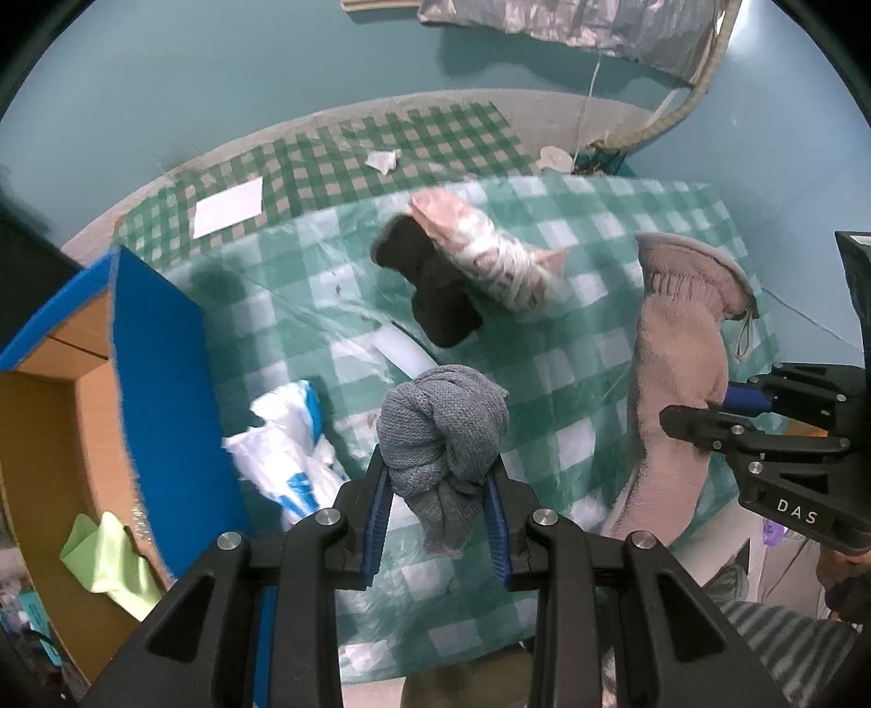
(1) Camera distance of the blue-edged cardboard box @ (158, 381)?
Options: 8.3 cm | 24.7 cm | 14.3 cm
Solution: 14.3 cm
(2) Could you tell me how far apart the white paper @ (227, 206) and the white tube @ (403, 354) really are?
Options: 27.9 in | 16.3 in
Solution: 27.9 in
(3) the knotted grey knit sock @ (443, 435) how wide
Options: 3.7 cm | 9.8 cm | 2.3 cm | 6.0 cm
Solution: 3.7 cm
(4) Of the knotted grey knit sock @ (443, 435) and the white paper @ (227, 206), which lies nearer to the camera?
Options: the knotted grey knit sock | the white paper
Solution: the knotted grey knit sock
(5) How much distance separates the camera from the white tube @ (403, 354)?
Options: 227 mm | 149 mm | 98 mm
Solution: 227 mm
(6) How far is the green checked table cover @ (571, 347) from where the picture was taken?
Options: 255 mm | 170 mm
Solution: 255 mm
